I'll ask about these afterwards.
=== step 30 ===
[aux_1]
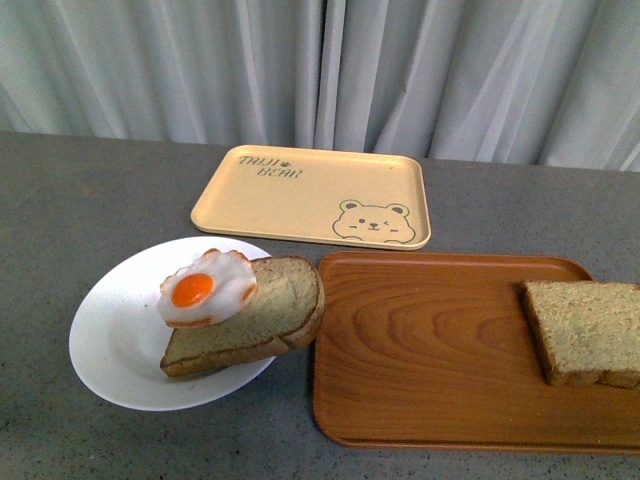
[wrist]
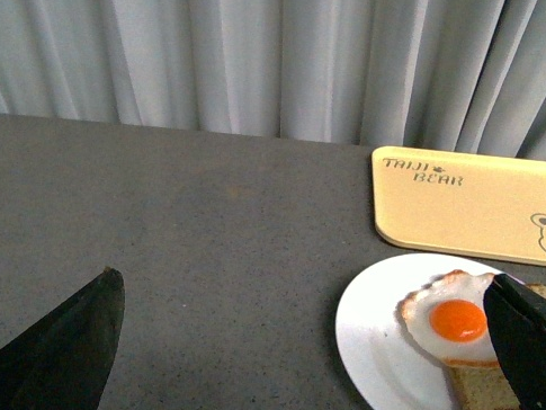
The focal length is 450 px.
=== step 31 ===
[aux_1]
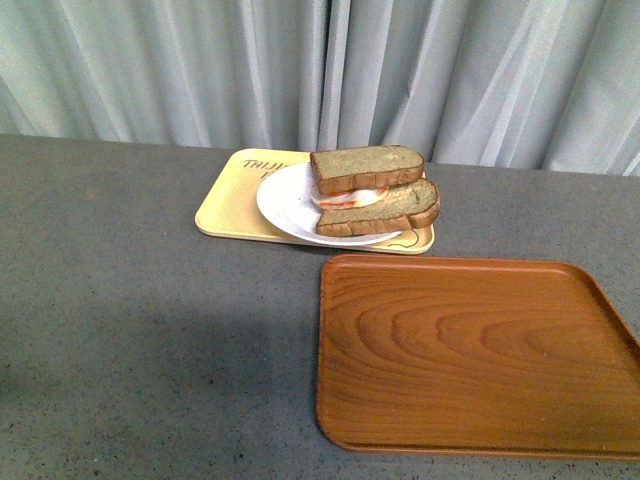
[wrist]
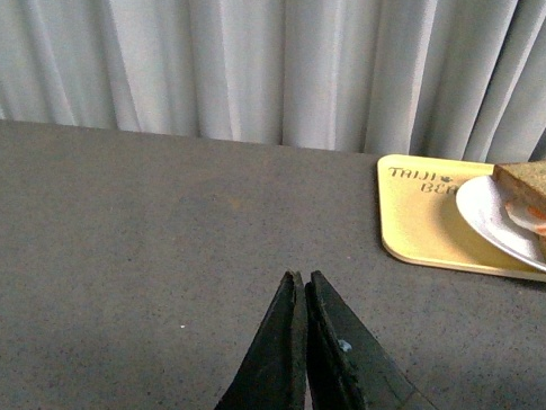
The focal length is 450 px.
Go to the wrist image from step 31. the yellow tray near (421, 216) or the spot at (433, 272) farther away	The yellow tray near (421, 216).
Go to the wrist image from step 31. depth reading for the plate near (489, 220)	515 mm.
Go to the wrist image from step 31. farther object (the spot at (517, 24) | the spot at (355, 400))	The spot at (517, 24).
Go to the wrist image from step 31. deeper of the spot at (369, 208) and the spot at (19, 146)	The spot at (19, 146).
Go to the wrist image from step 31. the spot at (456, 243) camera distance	501 mm.
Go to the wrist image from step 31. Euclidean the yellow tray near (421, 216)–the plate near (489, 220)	73 mm.
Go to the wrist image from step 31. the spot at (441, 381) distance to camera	359 mm.
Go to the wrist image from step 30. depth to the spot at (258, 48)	653 mm.
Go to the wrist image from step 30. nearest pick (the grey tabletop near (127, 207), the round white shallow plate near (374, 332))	The round white shallow plate.
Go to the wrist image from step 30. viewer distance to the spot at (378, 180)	603 mm.
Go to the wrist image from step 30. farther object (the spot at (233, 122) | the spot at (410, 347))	The spot at (233, 122).
